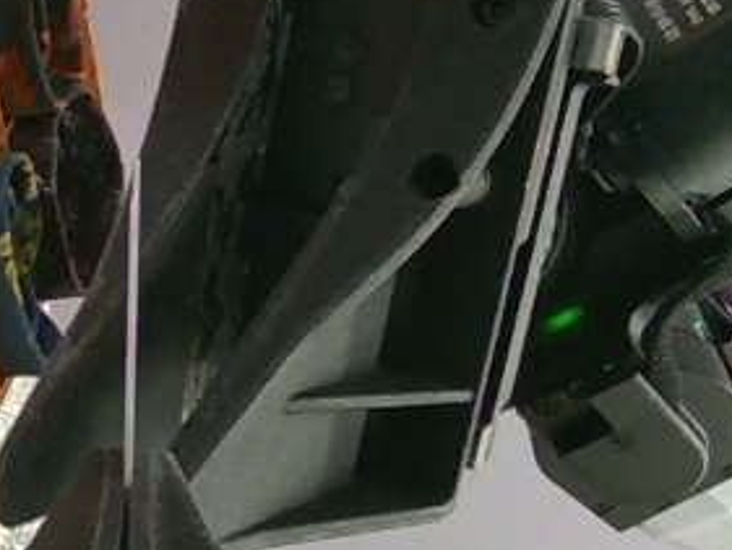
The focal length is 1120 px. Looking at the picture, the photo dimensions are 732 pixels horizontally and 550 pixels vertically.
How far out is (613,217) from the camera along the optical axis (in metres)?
0.320

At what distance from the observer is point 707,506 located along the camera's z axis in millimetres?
368

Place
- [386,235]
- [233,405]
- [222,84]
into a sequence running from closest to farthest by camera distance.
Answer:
1. [233,405]
2. [386,235]
3. [222,84]

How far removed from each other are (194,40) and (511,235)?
0.070m

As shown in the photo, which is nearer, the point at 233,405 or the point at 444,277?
the point at 233,405

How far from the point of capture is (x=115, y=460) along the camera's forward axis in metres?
0.134

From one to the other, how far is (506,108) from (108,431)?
0.085m

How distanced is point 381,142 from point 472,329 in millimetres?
42

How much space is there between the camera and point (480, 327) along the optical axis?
8.49 inches

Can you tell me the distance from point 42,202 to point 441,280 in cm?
31.6

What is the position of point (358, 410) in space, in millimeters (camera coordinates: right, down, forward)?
(-2, 25, 207)

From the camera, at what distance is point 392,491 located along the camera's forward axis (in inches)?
8.38

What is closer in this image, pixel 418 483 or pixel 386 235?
pixel 386 235

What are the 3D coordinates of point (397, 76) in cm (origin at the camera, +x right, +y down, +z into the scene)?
(0.5, -3.6, 21.4)

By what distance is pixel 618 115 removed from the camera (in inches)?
10.98

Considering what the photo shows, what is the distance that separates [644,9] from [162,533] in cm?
21.0

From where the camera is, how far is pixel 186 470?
0.157 metres

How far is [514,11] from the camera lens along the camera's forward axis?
201mm

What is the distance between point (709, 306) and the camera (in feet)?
1.175

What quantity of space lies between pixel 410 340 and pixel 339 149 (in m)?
0.039

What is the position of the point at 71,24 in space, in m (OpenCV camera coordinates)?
(-0.145, -0.123, 0.538)

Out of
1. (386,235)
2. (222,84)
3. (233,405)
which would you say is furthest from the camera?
(222,84)
